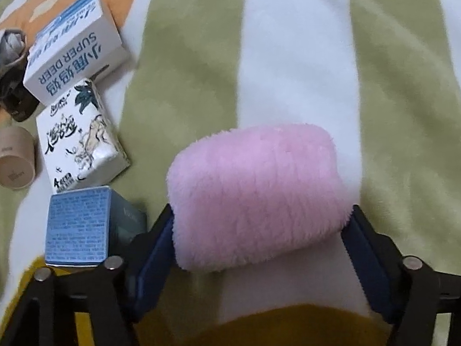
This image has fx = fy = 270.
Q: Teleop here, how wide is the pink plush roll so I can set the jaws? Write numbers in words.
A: seven centimetres
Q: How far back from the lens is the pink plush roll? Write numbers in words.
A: nine centimetres
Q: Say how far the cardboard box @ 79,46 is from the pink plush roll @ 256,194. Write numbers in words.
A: thirteen centimetres
